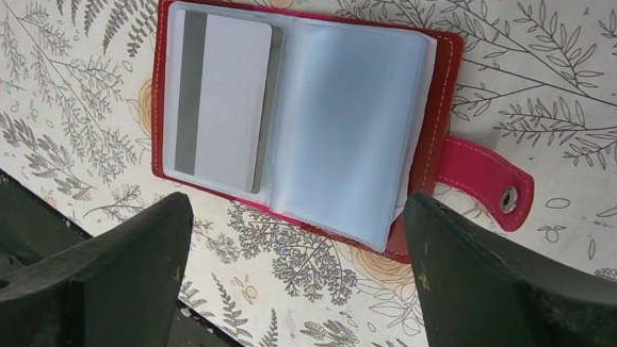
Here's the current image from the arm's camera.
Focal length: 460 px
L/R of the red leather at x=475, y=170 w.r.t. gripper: right
